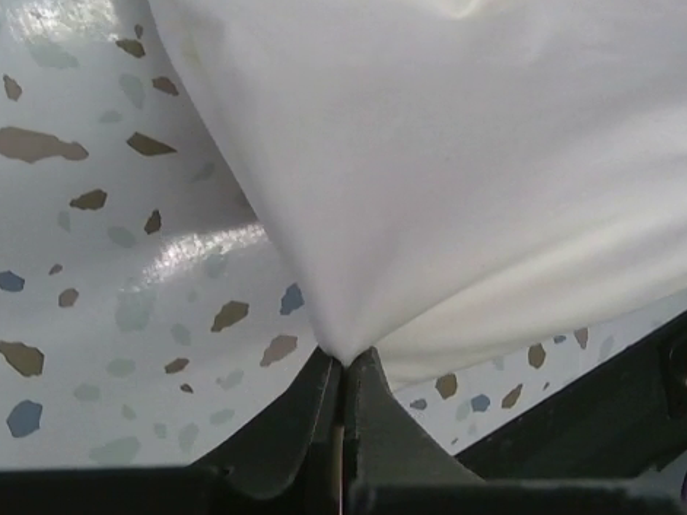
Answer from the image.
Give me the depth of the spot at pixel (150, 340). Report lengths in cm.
It's roughly 24.8 centimeters from the lens.
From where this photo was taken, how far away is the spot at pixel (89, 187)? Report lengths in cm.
About 22.5 centimeters.
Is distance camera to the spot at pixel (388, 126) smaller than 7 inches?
No.
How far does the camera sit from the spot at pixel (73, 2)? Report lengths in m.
I'd say 0.210 meters.
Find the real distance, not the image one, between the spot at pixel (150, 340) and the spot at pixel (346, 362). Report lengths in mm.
Close to 150 millimeters.
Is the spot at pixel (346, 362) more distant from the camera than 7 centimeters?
Yes.
